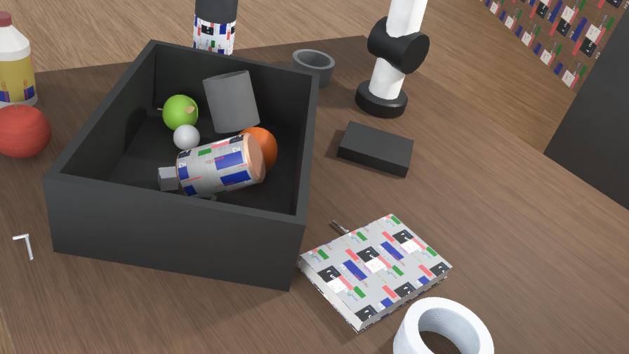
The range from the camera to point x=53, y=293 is 23.4 in.
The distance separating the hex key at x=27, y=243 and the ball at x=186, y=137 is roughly 11.1 in.
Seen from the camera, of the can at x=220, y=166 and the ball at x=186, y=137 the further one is the ball.
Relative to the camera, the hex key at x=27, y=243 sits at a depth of 25.1 in.
